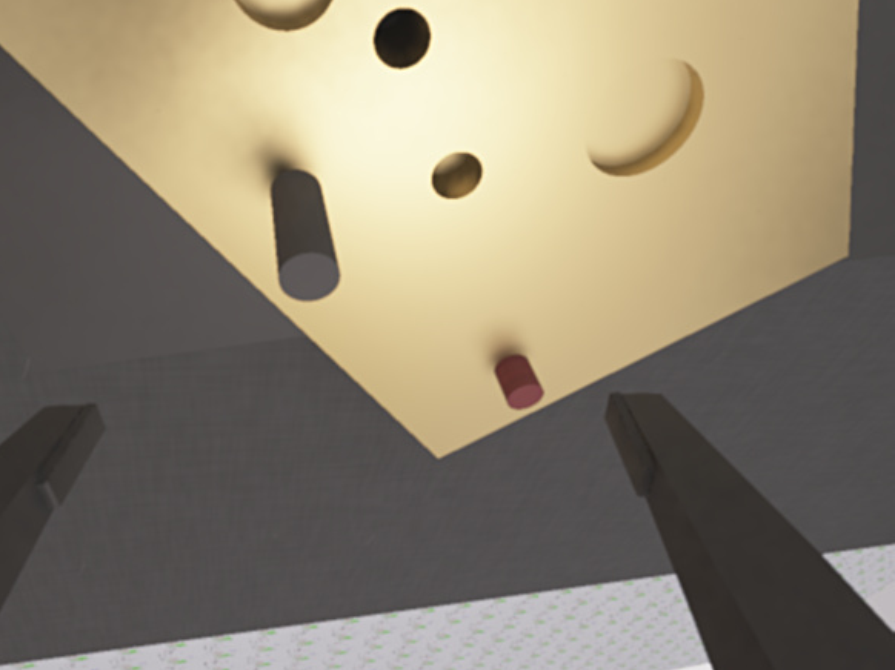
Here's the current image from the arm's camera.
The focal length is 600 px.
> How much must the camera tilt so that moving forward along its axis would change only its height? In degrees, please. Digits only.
48
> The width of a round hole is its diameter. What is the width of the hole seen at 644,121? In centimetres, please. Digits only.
3.5
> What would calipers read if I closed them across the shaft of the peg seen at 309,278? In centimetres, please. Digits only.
1.4
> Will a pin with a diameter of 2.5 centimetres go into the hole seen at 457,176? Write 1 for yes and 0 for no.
0
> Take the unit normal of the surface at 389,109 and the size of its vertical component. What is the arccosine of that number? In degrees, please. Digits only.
0
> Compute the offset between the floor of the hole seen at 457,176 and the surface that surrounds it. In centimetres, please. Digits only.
1.5
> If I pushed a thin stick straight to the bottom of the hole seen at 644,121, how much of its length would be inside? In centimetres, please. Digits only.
0.7
